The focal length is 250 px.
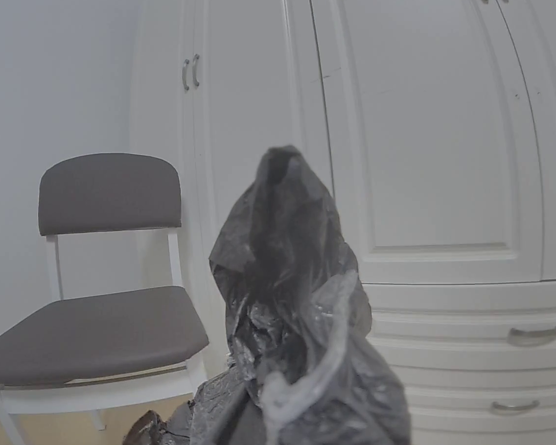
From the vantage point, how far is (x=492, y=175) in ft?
1.173

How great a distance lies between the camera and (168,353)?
0.304 metres

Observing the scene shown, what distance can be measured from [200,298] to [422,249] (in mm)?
630

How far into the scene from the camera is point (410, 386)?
44.9cm

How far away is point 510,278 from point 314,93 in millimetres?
537

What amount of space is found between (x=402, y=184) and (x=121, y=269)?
1.175m

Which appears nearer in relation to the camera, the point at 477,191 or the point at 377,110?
the point at 477,191

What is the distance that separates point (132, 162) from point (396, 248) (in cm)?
67.8

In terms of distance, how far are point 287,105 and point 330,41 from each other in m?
0.174

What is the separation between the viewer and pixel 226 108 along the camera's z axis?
63.9 centimetres

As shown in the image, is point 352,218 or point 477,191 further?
point 352,218

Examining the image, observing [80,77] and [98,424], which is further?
[80,77]

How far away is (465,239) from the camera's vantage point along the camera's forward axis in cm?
39.1

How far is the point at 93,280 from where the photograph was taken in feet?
3.074

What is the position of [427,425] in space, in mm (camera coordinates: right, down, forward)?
(342, 470, 432)

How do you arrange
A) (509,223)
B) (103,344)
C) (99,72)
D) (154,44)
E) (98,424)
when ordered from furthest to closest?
1. (99,72)
2. (154,44)
3. (98,424)
4. (509,223)
5. (103,344)

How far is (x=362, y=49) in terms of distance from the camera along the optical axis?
1.471 ft

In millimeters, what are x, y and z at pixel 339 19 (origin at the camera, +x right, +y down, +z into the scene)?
(134, -450, 463)

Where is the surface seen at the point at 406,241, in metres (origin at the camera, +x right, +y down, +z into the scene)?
(0.245, 0.035, 0.447)

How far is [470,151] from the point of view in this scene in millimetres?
374

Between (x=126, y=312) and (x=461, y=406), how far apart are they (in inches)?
28.64

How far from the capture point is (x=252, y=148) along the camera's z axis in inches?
23.83

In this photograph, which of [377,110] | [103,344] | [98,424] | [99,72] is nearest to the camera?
[103,344]
